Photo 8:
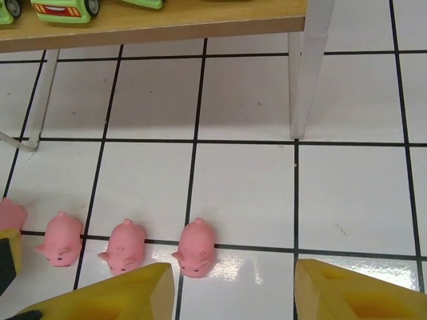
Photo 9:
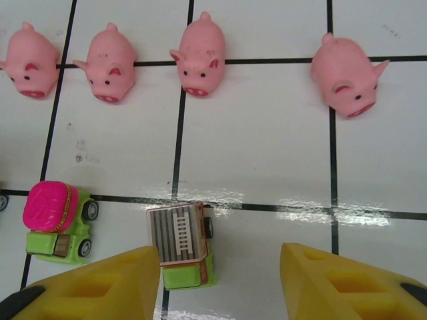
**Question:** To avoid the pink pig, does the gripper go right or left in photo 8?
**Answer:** Right

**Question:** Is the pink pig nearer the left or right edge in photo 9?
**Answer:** Left

